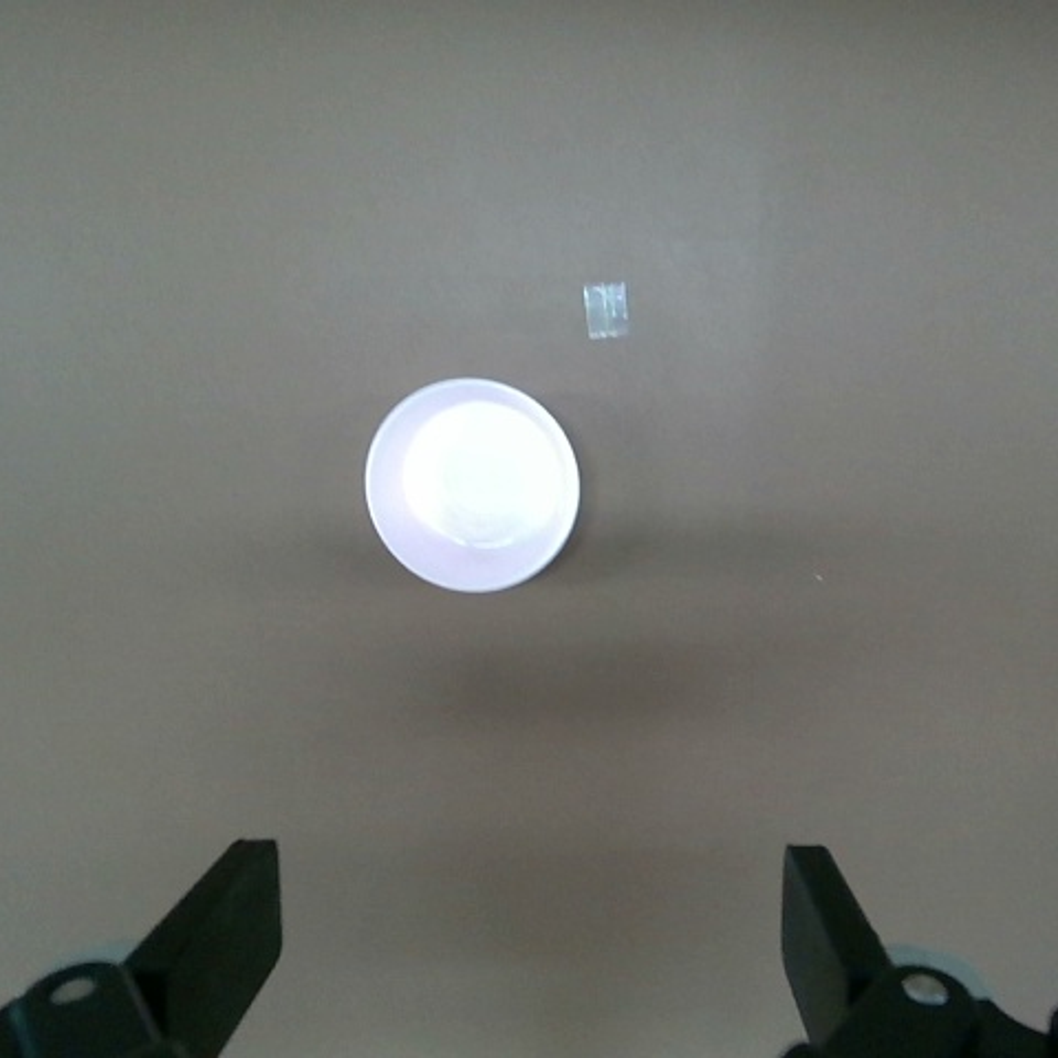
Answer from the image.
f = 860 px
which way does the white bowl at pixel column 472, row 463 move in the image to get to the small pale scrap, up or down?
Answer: up
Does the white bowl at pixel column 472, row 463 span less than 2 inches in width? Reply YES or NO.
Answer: NO
